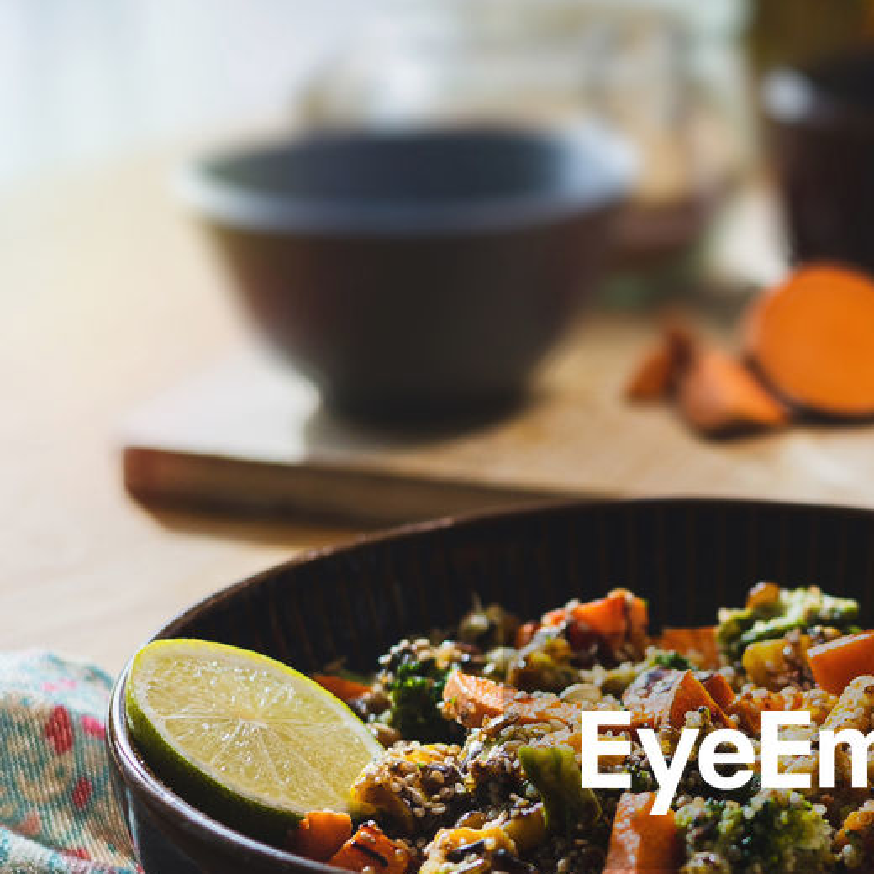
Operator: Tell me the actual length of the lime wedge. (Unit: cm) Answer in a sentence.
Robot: The actual length of the lime wedge is close to 4.3 centimetres.
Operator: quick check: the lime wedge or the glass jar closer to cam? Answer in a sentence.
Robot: In the depth comparison of the lime wedge and the glass jar, the closer one is the lime wedge.
